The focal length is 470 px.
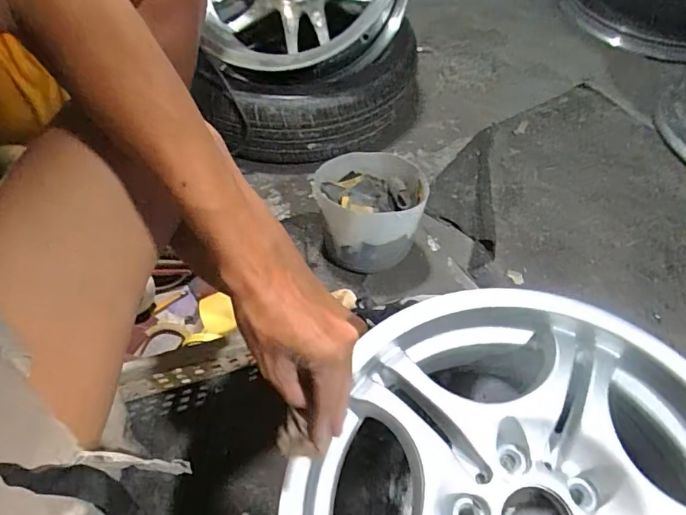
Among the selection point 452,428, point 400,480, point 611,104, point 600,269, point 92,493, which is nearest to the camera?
point 92,493

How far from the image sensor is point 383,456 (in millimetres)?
626

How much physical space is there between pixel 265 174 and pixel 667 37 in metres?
0.989

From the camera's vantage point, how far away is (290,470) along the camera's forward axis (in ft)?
1.388

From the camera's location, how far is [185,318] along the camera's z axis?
764 mm

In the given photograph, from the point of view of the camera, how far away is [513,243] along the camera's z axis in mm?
835

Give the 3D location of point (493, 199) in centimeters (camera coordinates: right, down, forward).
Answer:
(29.0, -11.1, 89.7)

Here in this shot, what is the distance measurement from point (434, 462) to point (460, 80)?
969 mm

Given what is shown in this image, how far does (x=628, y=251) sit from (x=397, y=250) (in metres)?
0.415

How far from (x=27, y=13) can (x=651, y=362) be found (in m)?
0.620

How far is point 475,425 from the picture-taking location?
0.472 m

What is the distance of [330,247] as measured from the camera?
0.780 m

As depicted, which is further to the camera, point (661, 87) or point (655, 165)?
point (661, 87)

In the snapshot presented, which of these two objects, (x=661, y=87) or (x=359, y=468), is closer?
(x=359, y=468)

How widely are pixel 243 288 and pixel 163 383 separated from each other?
15.81 inches

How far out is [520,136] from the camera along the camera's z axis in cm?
100.1

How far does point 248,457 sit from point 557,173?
0.765 m

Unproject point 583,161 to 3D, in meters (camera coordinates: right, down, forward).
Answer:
(0.488, -0.194, 0.941)

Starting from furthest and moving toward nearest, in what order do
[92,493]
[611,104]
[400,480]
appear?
[611,104], [400,480], [92,493]

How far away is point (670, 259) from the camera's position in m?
0.789

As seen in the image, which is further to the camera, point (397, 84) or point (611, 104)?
point (611, 104)

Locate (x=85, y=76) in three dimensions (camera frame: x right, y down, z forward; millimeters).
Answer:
(-170, -119, 317)

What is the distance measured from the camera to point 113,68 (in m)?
0.314
